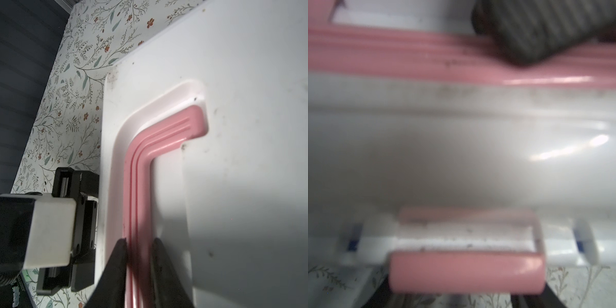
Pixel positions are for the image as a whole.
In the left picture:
Before approaching the pink handle seen at (139, 165), the arm must first move 0.1 cm to the right and 3.3 cm up.
To be level with the pink handle seen at (139, 165), the gripper must still advance 2.8 cm.
